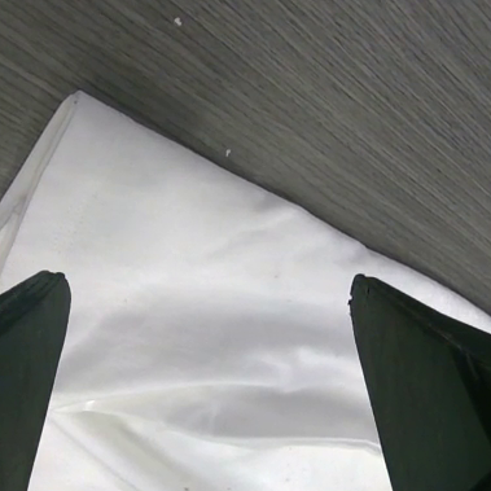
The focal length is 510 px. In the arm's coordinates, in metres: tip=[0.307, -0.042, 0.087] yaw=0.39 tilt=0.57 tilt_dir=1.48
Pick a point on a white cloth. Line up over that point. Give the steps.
White cloth: pixel (209, 408)
Spot straight below the gripper: (166, 214)
Gap right in the image: about 0.022 m
Gap up in the image: about -0.113 m
Image right, in the arm's axes = (cos(yaw), sin(yaw)) = (cos(0.39), sin(0.39)) = (0.925, 0.380)
Image up, in the arm's axes = (-sin(yaw), cos(yaw)) = (-0.380, 0.925)
Move = gap right * image right + gap up * image up = 0.022 * (0.925, 0.380) + (-0.113) * (-0.380, 0.925) = (0.063, -0.096) m
Target = tip + move = (0.307, -0.042) + (0.063, -0.096) = (0.370, -0.138) m
Distance to move = sqrt(0.063^2 + (-0.096)^2) = 0.115 m
Lined up before the move (within 0.02 m)? 0.115 >= 0.02, so no
